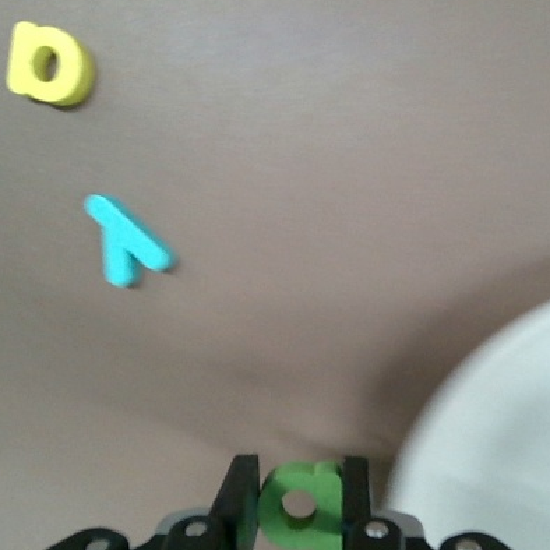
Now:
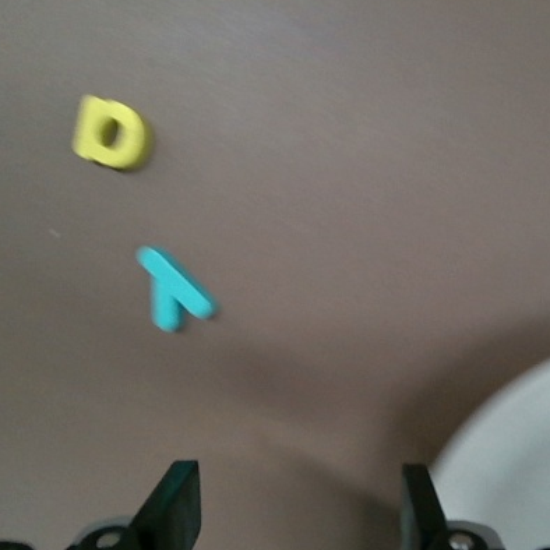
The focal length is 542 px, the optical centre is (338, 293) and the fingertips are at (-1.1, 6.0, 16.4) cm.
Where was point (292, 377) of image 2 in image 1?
[261, 335]
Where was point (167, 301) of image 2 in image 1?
[120, 255]
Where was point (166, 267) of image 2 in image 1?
[117, 216]
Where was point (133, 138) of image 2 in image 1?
[73, 70]
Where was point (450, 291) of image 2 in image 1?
[431, 236]
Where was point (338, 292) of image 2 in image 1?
[309, 239]
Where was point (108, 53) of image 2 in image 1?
out of view
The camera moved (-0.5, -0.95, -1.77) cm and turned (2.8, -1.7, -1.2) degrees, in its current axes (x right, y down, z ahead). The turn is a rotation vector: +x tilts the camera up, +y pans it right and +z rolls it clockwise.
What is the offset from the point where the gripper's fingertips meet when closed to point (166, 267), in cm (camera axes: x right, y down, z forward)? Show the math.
Same point in image 1: (117, 216)
Lens distortion: small
With the camera's turn undone = (117, 216) rotated by (-2.8, 1.7, 1.2) degrees = (138, 239)
Shift in x = 138 - 166 = -28 px
Pixels from centre = 138 - 338 = -200 px
Depth = (focal length × move right - pixels from centre × move ahead) / shift = (542 × (-0.5) - (-200) × (-1.77)) / (-28) = (-271 - 354) / (-28) = -625 / (-28) = 22.3 cm
Right of the camera = (x - centre x) × depth / focal length = (166 - 338) × 22.3 / 542 = -7.1 cm
Down from the camera = (y - centre y) × depth / focal length = (267 - 293) × 22.3 / 542 = -1.1 cm
Offset = (right, down, depth) - fingertips = (-7.1, -1.1, 22.3) - (-1.1, 6.0, 16.4) = (-6.0, -7.1, 5.9) cm
Between the fingers? no
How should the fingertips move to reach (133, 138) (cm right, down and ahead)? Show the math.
Same point in image 1: (73, 70)
Lens distortion: small
With the camera's turn undone = (73, 70) rotated by (-2.8, 1.7, 1.2) degrees = (102, 98)
Shift in y = 98 - 138 = -40 px
Pixels from centre = 98 - 293 = -195 px
Depth = (focal length × move down - pixels from centre × move ahead) / shift = (542 × (-0.95) - (-195) × (-1.77)) / (-40) = (-514.9 - 345.15) / (-40) = -860.05 / (-40) = 21.5 cm
Right of the camera = (x - centre x) × depth / focal length = (133 - 338) × 21.5 / 542 = -8.1 cm
Down from the camera = (y - centre y) × depth / focal length = (138 - 293) × 21.5 / 542 = -6.1 cm
Offset = (right, down, depth) - fingertips = (-8.1, -6.1, 21.5) - (-1.1, 6.0, 16.4) = (-7.0, -12.1, 5.1) cm
Between the fingers? no
